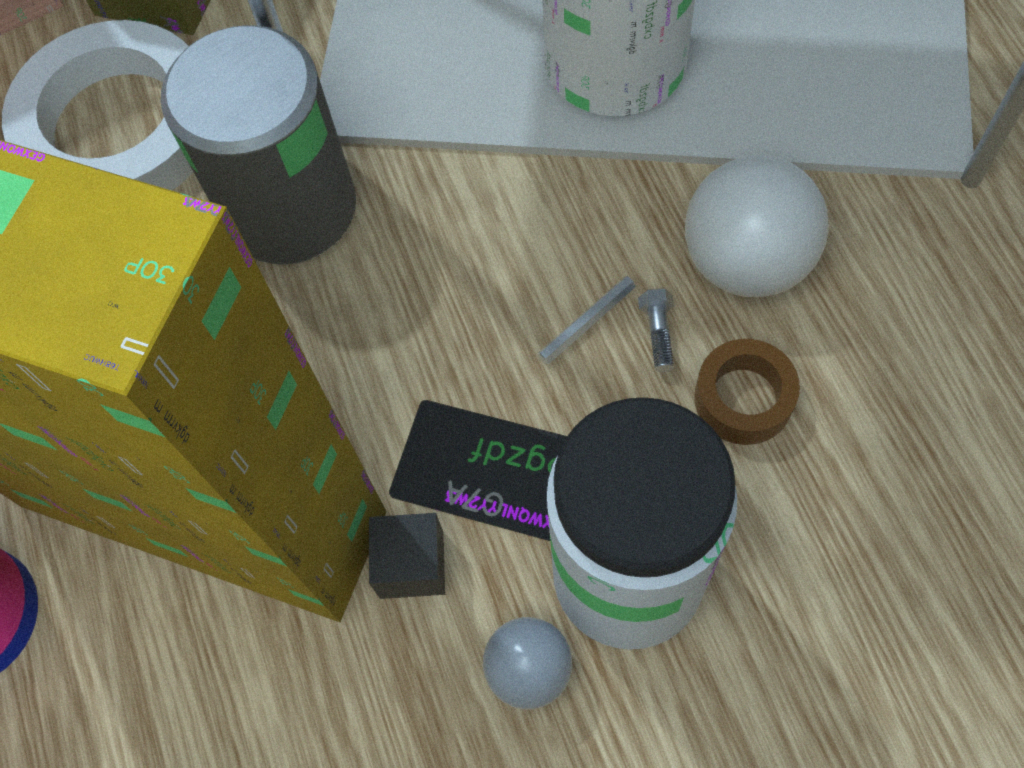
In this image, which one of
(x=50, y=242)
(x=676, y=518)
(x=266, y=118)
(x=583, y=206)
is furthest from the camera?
(x=583, y=206)

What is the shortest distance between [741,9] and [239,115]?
0.307m

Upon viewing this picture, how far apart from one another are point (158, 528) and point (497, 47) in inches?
13.61

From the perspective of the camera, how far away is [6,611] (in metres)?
0.517

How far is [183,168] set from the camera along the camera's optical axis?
0.634 metres

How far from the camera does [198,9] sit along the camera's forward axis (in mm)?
680

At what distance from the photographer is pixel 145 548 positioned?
54.2 centimetres

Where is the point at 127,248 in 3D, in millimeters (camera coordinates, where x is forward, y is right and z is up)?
(299, -101, 36)

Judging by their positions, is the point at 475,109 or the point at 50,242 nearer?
the point at 50,242

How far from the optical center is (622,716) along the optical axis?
1.684 feet

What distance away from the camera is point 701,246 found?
0.554 metres

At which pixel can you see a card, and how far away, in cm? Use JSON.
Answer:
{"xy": [478, 468], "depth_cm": 56.3}

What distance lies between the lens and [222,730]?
52.0 cm

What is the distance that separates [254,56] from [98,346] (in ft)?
0.940

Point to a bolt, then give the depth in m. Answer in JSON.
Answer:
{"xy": [659, 325], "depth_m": 0.576}

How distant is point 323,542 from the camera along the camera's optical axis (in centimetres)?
47.4

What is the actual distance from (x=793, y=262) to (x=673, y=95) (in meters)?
0.147

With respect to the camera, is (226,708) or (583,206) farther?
(583,206)

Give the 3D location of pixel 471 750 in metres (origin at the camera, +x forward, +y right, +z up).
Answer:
(0.511, -0.018, -0.165)
